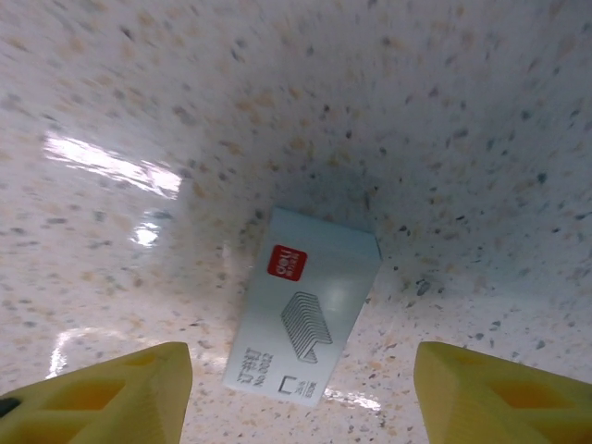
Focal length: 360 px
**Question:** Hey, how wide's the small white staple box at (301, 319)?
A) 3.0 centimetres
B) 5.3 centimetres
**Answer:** A) 3.0 centimetres

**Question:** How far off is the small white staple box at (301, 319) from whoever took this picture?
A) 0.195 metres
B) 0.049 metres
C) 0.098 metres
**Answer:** C) 0.098 metres

